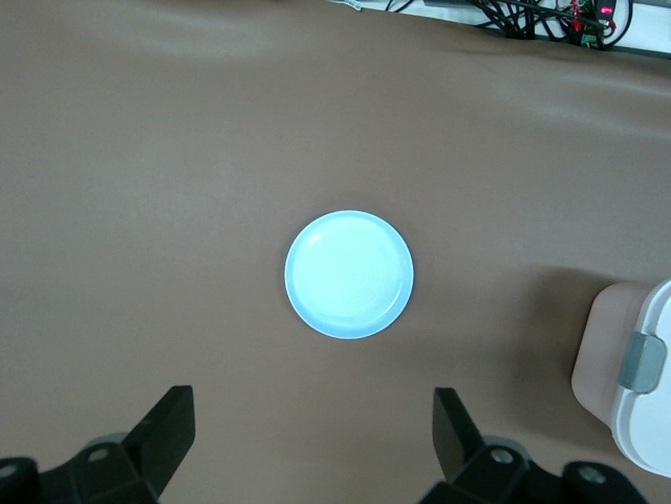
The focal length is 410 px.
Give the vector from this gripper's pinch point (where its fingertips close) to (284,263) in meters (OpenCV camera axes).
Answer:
(-0.070, -0.053, 0.443)

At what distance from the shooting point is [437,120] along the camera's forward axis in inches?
23.77

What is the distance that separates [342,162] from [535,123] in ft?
0.97

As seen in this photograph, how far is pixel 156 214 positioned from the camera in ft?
1.98

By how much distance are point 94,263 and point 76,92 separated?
0.834 ft

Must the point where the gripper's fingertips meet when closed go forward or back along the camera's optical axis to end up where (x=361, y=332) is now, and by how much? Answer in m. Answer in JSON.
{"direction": "forward", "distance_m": 0.431}

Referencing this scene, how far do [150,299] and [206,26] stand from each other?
41.4 centimetres

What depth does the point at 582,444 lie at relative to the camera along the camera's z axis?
614 millimetres

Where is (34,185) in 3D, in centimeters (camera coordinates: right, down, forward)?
(-45.5, -10.6, 60.2)

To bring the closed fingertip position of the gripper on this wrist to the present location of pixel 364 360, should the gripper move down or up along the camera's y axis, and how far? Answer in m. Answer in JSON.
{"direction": "down", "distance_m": 0.094}

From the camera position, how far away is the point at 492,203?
0.61 m

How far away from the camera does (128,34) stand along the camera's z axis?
0.60 metres

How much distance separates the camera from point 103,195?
1.977 ft

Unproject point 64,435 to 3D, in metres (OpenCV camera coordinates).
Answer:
(-0.415, 0.270, 0.610)

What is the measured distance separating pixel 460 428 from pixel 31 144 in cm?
72.3

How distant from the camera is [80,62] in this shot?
59.8 centimetres

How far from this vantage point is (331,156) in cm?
60.4

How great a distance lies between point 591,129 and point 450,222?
0.26 meters

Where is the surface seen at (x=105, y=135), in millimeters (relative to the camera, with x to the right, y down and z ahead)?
(-348, -179, 601)

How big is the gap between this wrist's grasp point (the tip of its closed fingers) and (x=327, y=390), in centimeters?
46.8

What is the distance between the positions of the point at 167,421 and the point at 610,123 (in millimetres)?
711

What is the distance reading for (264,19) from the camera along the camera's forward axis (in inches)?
23.58
